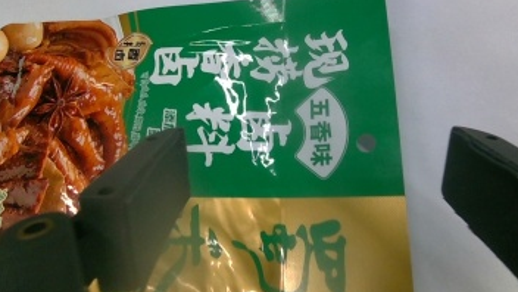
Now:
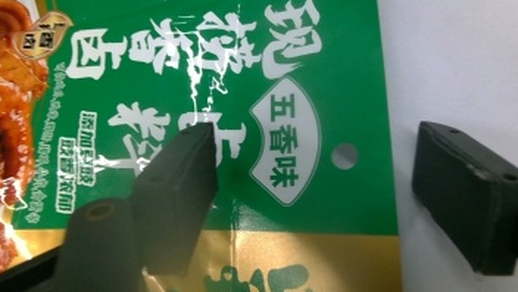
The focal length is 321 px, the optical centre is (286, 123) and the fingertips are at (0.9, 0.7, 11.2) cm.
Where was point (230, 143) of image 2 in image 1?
[279, 134]
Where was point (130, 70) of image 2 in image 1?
[201, 78]
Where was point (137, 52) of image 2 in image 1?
[207, 65]
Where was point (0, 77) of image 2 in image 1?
[96, 82]
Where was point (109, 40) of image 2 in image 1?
[185, 56]
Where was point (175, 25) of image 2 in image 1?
[236, 47]
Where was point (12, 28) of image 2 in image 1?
[101, 45]
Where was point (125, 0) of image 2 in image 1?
[195, 26]
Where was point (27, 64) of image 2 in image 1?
[118, 72]
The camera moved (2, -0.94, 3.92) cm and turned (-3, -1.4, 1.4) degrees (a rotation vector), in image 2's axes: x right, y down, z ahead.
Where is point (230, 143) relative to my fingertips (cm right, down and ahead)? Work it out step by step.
Match in image 1: (279, 134)
Lens distortion: small
Corrected for the turn = (279, 134) rotated by (3, 1.4, -1.4) degrees = (287, 117)
Disparity in x = 287 − 230 = 57 px
Pixels from centre = 287 − 286 = 1 px
Depth = (focal length × move right − pixels from centre × move ahead) / disparity = (321 × 2 − 1 × 3.92) / 57 = (642 − 3.92) / 57 = 638.08 / 57 = 11.2 cm
Right of the camera = (x − centre x) × depth / focal length = (230 − 286) × 11.2 / 321 = -2.0 cm
Down from the camera = (y − centre y) × depth / focal length = (143 − 123) × 11.2 / 321 = 0.7 cm
From the fingertips = (right, down, depth) − fingertips = (-2.0, 0.7, 11.2) − (0.9, 0.7, 11.2) = (-2.9, 0.0, 0.0) cm
Between the fingers? maybe
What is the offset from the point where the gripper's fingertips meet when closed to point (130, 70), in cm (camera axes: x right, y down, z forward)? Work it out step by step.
Match in image 1: (201, 78)
Lens distortion: small
Corrected for the turn = (201, 78) rotated by (3, 1.4, -1.4) degrees = (207, 63)
Disparity in x = 207 − 130 = 77 px
Pixels from centre = 207 − 286 = -79 px
Depth = (focal length × move right − pixels from centre × move ahead) / disparity = (321 × 2 − (-79) × 3.92) / 77 = (642 − (-309.68)) / 77 = 951.68 / 77 = 12.4 cm
Right of the camera = (x − centre x) × depth / focal length = (130 − 286) × 12.4 / 321 = -6.0 cm
Down from the camera = (y − centre y) × depth / focal length = (70 − 123) × 12.4 / 321 = -2.0 cm
From the fingertips = (right, down, depth) − fingertips = (-6.0, -2.0, 12.4) − (0.9, 0.7, 11.2) = (-6.9, -2.7, 1.2) cm
Between the fingers? no
